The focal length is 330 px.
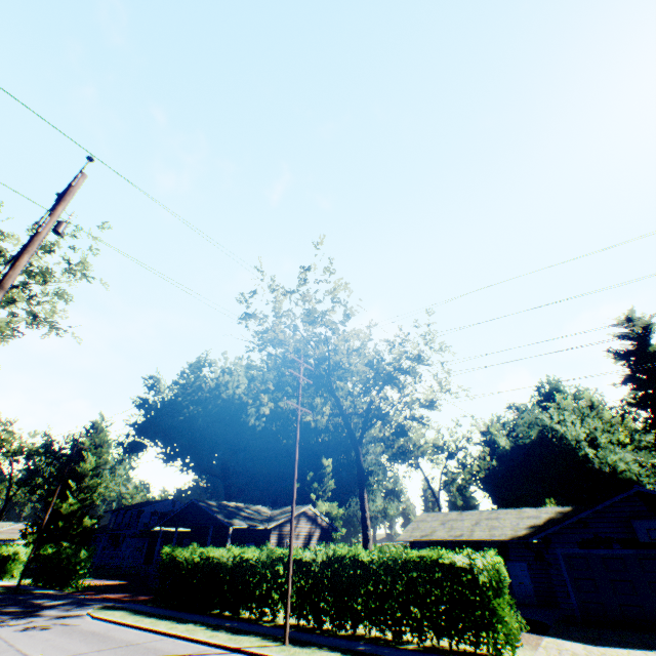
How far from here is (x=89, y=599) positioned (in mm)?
21781

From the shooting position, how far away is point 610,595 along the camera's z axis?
52.6ft

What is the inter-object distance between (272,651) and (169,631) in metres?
5.42

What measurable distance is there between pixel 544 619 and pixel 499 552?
6407mm

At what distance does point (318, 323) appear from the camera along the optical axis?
102 feet

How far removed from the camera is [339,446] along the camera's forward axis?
60625 millimetres

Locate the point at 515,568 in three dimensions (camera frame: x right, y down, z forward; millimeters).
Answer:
(12645, 16248, 22172)

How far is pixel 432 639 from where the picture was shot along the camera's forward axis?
11688 millimetres

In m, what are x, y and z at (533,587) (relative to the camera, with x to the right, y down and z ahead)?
(13.29, 16.81, 21.22)

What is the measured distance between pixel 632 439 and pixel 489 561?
61767mm

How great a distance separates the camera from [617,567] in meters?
16.3

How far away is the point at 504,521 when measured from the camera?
25.3m

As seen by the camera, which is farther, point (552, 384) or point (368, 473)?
point (552, 384)

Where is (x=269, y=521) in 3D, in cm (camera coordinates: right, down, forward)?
(-571, 1873, 3180)

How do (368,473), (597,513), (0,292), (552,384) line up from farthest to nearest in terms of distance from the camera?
(552,384), (368,473), (597,513), (0,292)

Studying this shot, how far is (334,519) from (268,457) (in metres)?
14.0

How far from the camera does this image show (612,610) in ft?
51.8

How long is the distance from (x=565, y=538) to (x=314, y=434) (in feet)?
128

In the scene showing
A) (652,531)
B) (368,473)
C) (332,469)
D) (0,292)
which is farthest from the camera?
(368,473)

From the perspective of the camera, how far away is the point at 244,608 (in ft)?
53.5

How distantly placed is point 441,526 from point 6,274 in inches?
1218

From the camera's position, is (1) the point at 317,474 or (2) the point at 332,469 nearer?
(1) the point at 317,474

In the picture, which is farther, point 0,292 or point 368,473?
point 368,473
